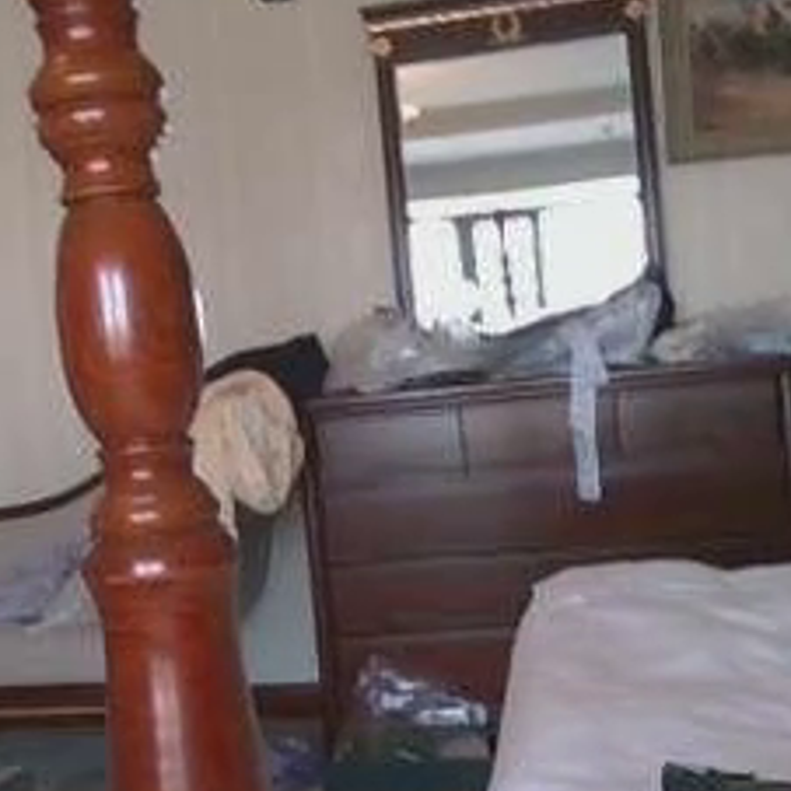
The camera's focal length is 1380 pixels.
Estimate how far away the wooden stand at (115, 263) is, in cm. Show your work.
Physical span ≈ 6.8 cm
Edge pixels: (57, 271), (182, 254)
Apparent span = sqrt((182 - 57)^2 + (271 - 254)^2) = 126 px
Distance from the camera = focal length * physical span / apparent span = 1380 * 6.8 / 126 = 74.5 cm
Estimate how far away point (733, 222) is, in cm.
361.4
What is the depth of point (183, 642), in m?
0.76
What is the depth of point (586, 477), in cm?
320.7
